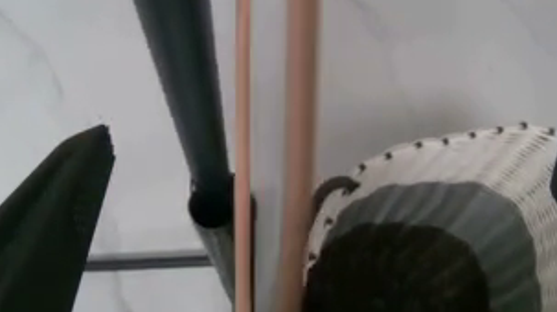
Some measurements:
In the actual world, pixel (26,129) is how far from pixel (374,76)? Answer in inches. Tell me briefly. -> The straight-line distance between pixel (26,129) and pixel (374,76) is 25.9 inches.
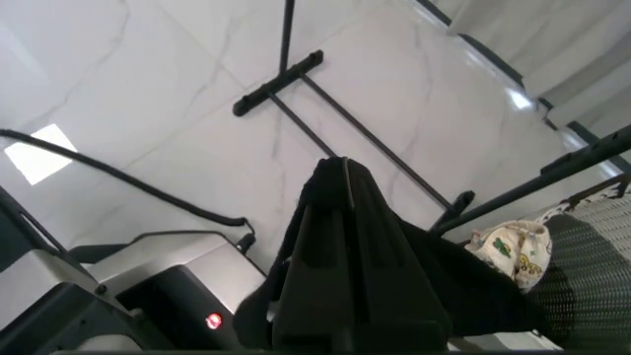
In the actual world, pixel (492,121) is how far from pixel (19,72)? Answer in inches. Tell me briefly. -> The straight-line distance between pixel (492,121) and pixel (19,72) is 64.2 inches.
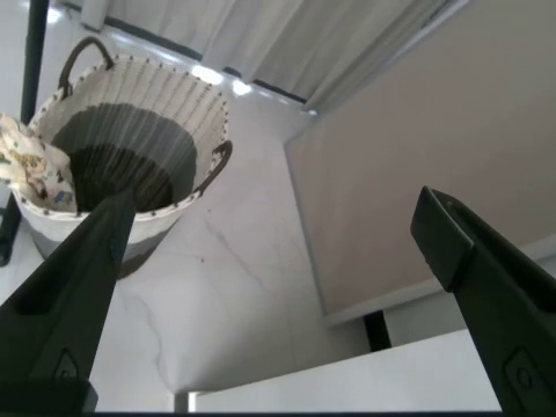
In the actual world, pixel (86,131) is how far from pixel (378,67)? Answer in inches. Tell me briefly. -> The straight-line distance between pixel (86,131) and pixel (378,67) is 52.8 inches.
